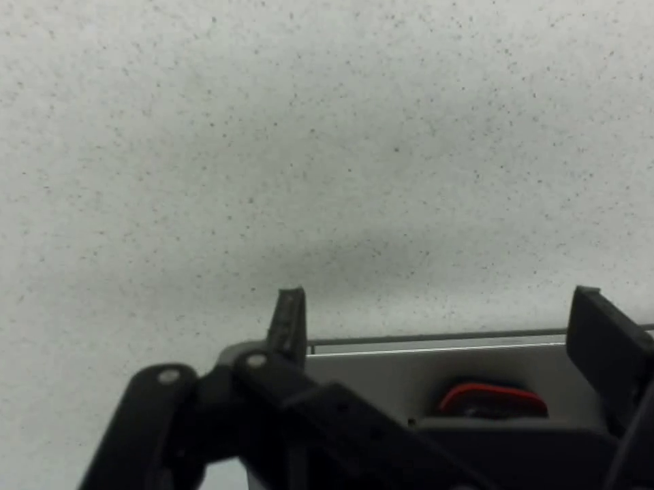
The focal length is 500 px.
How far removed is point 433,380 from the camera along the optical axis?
33.9cm

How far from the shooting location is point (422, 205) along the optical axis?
0.300 m

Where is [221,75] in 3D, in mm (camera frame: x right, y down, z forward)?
(-55, -88, 261)

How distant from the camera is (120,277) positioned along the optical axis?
1.024 ft

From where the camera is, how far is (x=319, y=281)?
0.320 m

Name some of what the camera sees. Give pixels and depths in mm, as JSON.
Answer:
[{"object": "case", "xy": [492, 399], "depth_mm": 314}]

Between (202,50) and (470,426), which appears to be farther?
(202,50)

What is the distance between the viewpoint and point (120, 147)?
27.6 cm

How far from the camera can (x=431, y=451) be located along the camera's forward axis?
78 millimetres

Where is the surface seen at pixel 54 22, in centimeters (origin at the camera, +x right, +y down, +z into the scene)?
(-13.3, -10.8, 24.7)

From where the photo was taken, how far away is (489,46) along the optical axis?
261 mm

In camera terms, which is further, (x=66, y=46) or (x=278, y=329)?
(x=66, y=46)

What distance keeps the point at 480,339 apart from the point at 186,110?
0.233 m

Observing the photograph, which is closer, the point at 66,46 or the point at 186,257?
the point at 66,46

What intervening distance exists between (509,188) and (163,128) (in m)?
0.201

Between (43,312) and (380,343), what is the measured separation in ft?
0.718

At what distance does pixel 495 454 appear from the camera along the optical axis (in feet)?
0.288

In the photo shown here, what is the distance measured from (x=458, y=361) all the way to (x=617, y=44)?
208 millimetres
